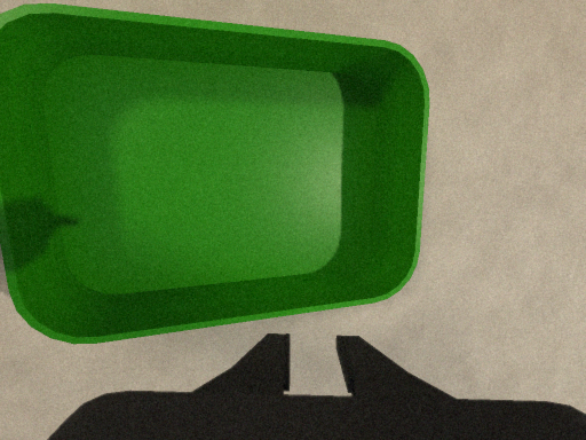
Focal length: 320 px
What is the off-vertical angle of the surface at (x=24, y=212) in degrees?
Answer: 0
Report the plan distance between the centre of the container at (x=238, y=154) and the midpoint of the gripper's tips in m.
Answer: 0.047
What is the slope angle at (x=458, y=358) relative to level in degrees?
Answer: 0
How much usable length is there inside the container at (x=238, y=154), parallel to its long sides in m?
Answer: 0.333
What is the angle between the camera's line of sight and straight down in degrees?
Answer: 19
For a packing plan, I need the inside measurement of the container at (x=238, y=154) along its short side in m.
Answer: 0.229
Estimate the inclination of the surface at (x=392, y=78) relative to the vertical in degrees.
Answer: 0
